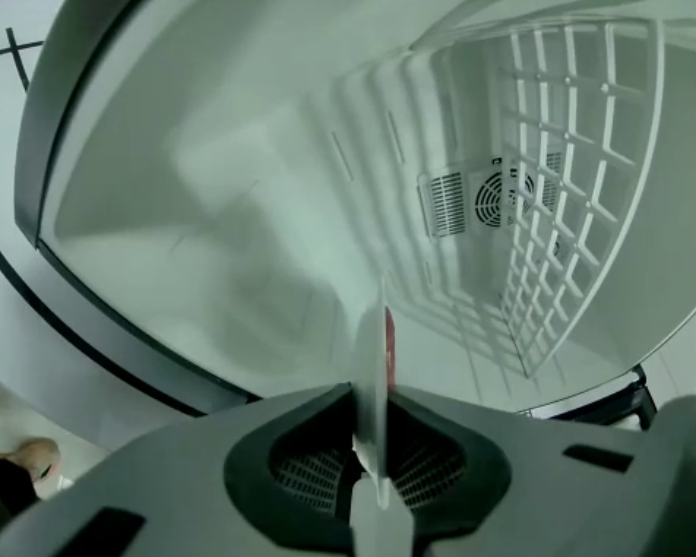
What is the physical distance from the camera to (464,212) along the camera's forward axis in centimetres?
25.5

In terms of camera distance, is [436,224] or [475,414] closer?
[475,414]

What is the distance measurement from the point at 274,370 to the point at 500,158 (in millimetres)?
314

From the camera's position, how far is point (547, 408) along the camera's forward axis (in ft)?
0.651

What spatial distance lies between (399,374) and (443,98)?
0.355 m

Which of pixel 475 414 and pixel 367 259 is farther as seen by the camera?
pixel 367 259

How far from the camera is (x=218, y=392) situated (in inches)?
6.82

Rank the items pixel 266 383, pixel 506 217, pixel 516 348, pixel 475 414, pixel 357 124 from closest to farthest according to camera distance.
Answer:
1. pixel 475 414
2. pixel 266 383
3. pixel 357 124
4. pixel 506 217
5. pixel 516 348

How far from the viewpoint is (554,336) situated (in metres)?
0.163

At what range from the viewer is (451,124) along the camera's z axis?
182mm

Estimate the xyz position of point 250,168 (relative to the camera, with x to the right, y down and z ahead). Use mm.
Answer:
(-91, -101, 186)

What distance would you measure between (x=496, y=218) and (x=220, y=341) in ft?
1.046

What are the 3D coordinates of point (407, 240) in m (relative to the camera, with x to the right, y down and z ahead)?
(0.081, -0.053, 0.296)

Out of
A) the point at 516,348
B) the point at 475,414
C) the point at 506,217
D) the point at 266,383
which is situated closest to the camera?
the point at 475,414

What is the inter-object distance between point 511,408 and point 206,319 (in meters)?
0.346

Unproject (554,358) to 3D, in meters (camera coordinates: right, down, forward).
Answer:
(0.288, 0.115, 0.228)

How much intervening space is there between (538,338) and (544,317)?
4.3 centimetres

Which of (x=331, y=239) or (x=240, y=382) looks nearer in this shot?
(x=240, y=382)

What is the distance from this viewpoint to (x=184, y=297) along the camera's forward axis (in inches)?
4.61

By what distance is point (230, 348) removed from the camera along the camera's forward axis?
143 millimetres

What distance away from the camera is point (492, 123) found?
173mm

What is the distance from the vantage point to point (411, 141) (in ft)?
0.654

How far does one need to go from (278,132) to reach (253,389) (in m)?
0.236
